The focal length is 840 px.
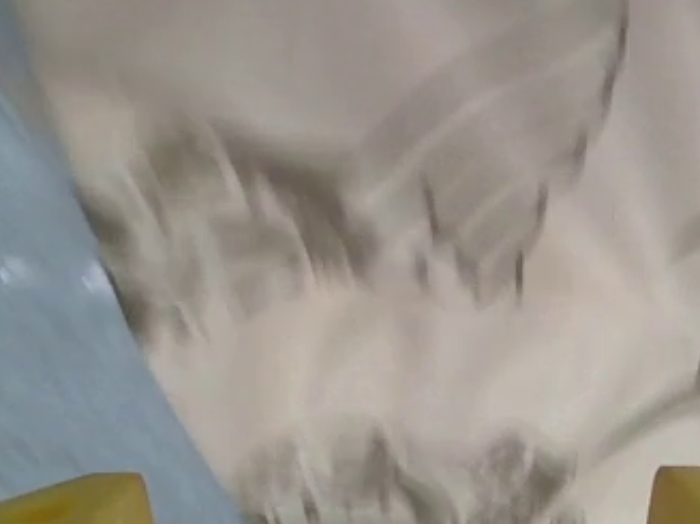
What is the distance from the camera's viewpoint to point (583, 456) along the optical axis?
200 millimetres

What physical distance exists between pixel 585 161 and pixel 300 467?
0.09 meters

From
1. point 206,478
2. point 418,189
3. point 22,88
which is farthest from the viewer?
point 206,478

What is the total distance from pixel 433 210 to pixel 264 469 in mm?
69

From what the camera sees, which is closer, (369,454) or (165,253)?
(165,253)

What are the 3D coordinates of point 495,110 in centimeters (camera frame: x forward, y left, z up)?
(15.8, -2.8, 2.9)

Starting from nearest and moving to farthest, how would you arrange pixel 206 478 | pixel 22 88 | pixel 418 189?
pixel 22 88, pixel 418 189, pixel 206 478

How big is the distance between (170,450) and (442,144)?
0.09m

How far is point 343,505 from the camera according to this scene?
0.20m

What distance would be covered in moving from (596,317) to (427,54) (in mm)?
71

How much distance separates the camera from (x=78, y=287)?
0.16m

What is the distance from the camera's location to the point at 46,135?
0.483 ft

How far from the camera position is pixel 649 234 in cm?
17.6

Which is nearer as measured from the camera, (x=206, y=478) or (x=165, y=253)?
(x=165, y=253)

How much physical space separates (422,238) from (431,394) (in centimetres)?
3.8

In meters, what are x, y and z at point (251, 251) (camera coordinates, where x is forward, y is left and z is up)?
(0.163, 0.019, 0.002)

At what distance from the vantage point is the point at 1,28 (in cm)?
13.8

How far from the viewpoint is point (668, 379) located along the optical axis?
194mm

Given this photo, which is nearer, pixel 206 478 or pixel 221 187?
pixel 221 187

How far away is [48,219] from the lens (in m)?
0.15

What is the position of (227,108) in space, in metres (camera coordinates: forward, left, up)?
(0.150, 0.022, 0.028)

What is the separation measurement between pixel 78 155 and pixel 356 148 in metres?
0.05

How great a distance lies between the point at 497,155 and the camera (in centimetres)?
16.2
